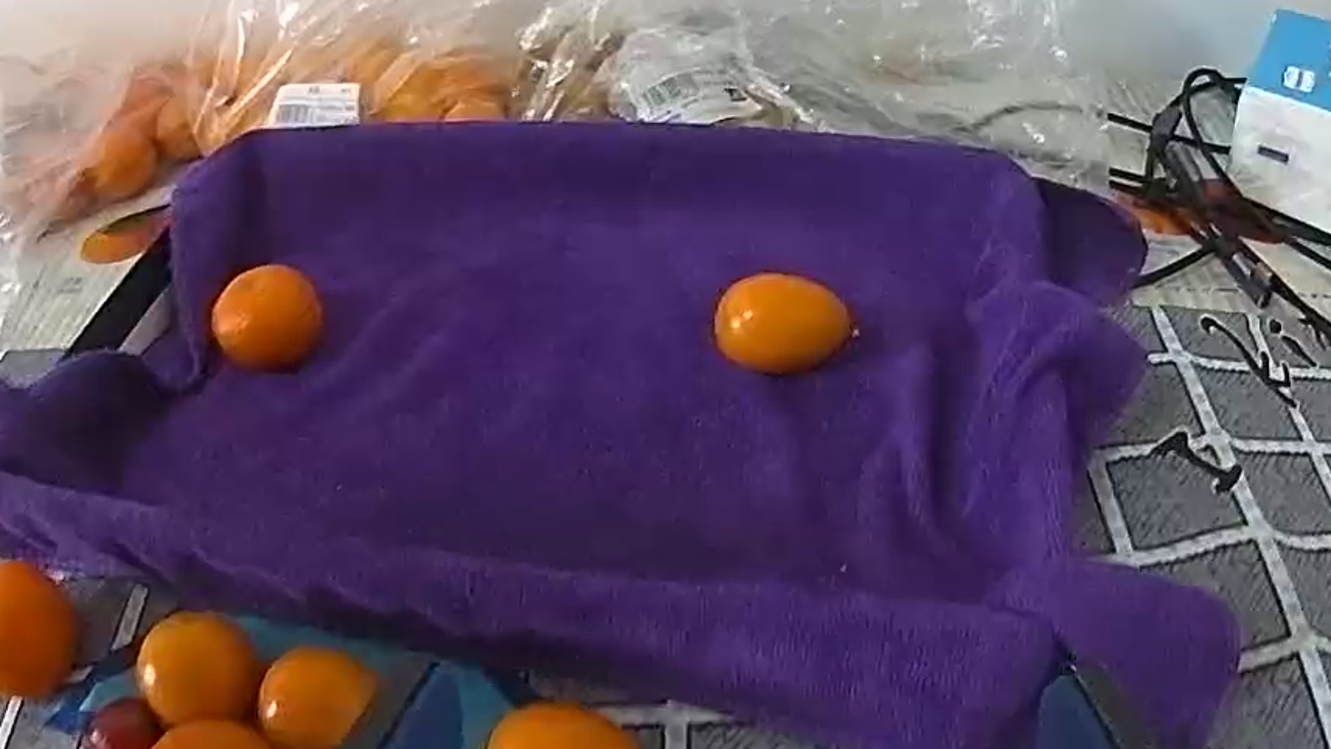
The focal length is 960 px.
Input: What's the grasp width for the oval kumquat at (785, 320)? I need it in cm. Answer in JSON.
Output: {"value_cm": 3.1}
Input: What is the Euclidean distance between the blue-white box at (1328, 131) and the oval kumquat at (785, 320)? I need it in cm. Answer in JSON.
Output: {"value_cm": 26.5}
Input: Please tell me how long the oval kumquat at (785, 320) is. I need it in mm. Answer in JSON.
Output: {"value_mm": 44}
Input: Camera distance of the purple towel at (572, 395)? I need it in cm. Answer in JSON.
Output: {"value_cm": 30.3}
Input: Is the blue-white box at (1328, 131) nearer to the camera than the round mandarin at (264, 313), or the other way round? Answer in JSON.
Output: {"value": "round mandarin"}
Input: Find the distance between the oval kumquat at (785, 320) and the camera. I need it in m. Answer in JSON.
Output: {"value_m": 0.293}
